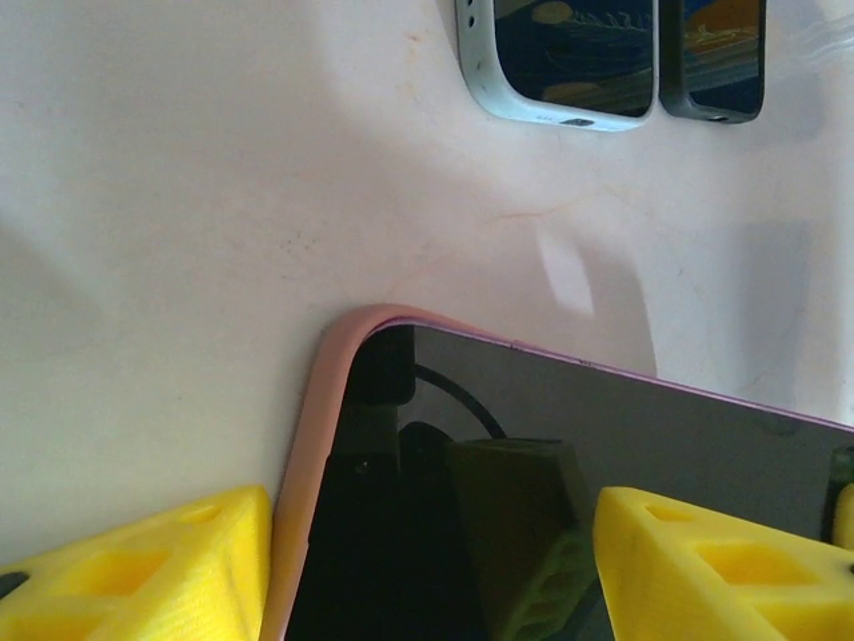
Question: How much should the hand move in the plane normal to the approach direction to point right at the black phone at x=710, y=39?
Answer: right 9.7 cm; up 8.2 cm

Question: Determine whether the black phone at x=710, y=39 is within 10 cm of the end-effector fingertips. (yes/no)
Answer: no

